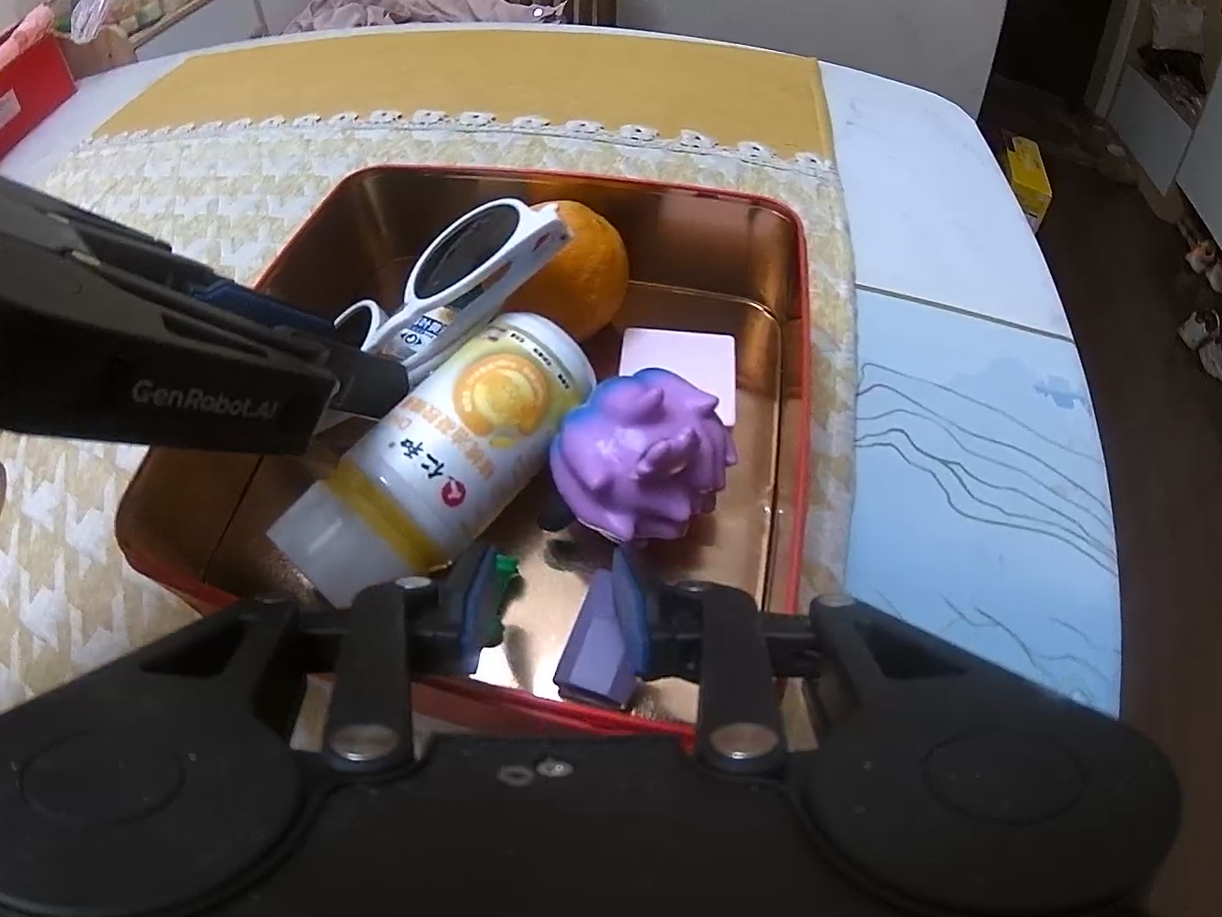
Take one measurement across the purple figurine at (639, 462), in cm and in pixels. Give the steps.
Physical span ≈ 4.9 cm
Opposite edges: (601, 532), (685, 379)
Span in pixels = √((685 − 601)² + (532 − 379)²) = 175 px
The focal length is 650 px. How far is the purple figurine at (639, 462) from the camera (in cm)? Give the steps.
Distance from the camera = focal length × physical span ÷ span in pixels = 650 × 4.9 ÷ 175 = 18.2 cm
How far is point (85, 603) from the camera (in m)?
0.203
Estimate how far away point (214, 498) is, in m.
0.201
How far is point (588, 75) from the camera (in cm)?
41.9
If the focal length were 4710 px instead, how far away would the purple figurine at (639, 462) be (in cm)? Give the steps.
Distance from the camera = focal length × physical span ÷ span in pixels = 4710 × 4.9 ÷ 175 = 131.9 cm
